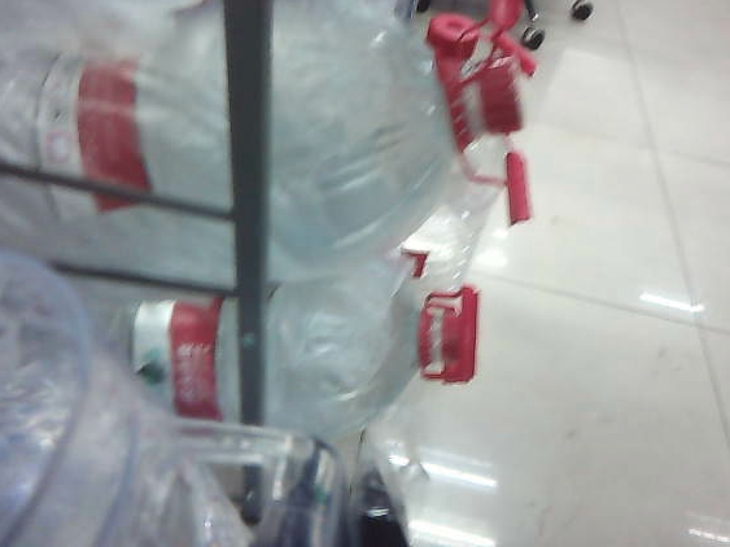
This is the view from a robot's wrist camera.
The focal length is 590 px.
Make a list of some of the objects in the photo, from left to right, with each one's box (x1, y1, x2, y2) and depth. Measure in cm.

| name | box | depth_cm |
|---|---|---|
| large plastic water bottle | [118, 257, 477, 438] | 63.2 |
| large plastic water bottle | [403, 136, 510, 294] | 92.9 |

